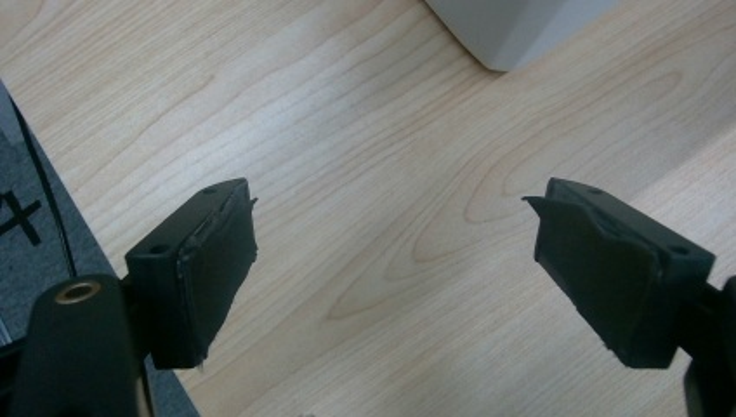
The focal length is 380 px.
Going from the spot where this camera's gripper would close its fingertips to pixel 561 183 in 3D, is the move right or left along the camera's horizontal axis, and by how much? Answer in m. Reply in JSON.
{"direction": "right", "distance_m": 0.040}

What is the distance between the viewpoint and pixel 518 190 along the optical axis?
0.578 ft

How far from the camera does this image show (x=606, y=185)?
17.6 centimetres

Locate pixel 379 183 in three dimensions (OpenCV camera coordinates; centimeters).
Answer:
(0.5, -1.2, 17.8)

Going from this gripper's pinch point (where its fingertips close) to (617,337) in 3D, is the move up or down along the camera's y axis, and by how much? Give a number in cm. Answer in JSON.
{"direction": "down", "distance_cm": 2.5}

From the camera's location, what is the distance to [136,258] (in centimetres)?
6.9

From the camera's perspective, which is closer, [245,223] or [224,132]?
[245,223]

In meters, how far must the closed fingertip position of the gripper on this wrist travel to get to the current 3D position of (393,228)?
0.063

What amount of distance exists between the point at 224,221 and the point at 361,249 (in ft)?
0.302

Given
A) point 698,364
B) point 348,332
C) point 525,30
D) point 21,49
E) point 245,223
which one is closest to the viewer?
point 698,364

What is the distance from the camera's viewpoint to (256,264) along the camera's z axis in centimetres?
17.4

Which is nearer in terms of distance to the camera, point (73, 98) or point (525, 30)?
point (525, 30)

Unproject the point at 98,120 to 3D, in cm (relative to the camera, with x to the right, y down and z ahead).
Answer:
(-13.4, -4.4, 18.5)

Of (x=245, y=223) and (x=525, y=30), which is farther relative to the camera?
(x=525, y=30)

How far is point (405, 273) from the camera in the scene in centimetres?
17.2

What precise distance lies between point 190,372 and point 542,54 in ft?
0.732

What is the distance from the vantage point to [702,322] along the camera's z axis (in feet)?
0.218

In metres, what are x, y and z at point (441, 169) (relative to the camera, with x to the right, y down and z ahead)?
(0.035, -0.019, 0.178)

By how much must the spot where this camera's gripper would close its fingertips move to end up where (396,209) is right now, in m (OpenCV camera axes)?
(0.003, -0.002, 0.064)

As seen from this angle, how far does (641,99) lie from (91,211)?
27.0 cm

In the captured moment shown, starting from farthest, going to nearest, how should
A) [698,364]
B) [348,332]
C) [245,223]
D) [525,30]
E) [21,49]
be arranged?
1. [21,49]
2. [348,332]
3. [525,30]
4. [245,223]
5. [698,364]

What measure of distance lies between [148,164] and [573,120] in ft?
0.677

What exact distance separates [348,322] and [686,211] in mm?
166

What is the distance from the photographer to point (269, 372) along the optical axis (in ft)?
0.545

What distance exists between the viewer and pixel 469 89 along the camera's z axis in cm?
18.3

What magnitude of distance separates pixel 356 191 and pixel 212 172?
0.229 feet

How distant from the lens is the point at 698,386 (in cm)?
6.5
